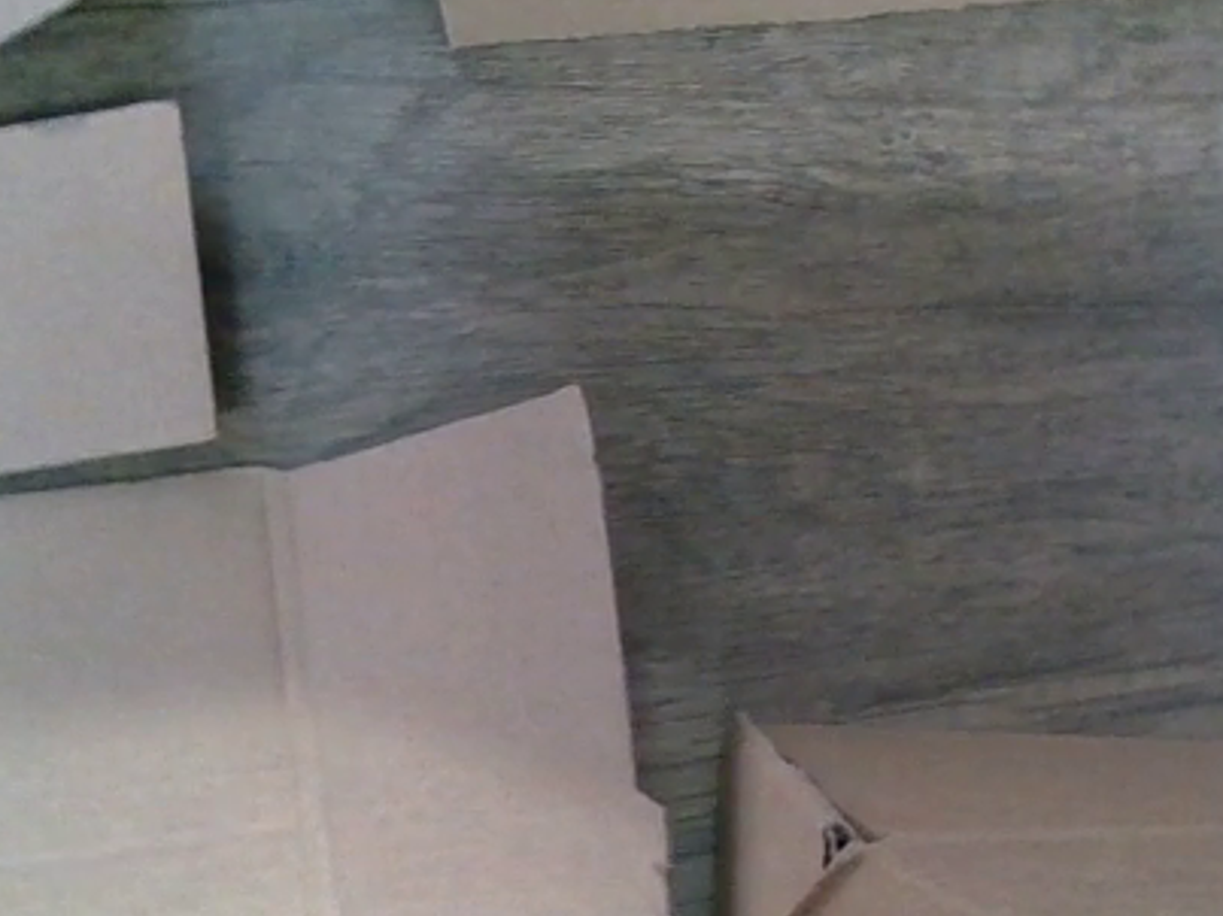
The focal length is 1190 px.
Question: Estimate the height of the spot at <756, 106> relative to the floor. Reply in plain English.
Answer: It's 0.0 cm up.

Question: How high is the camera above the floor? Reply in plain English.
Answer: The camera is at 19.9 cm.

